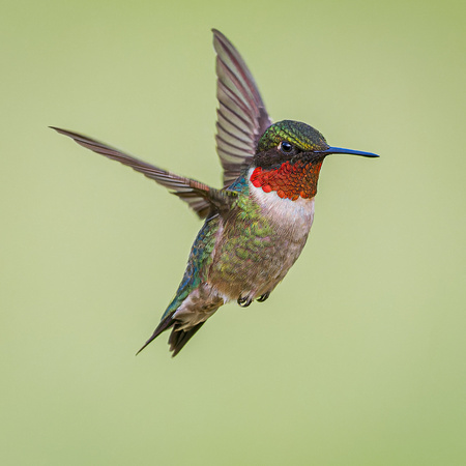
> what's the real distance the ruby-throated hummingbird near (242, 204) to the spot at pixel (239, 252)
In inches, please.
0.4 inches
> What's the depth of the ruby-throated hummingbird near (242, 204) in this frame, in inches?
9.4 inches
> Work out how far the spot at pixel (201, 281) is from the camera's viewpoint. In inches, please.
10.0 inches
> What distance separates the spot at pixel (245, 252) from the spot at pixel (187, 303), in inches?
1.0 inches
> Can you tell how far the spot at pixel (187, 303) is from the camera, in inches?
10.1 inches
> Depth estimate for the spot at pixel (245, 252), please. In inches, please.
9.4 inches
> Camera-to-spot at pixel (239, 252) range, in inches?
9.5 inches
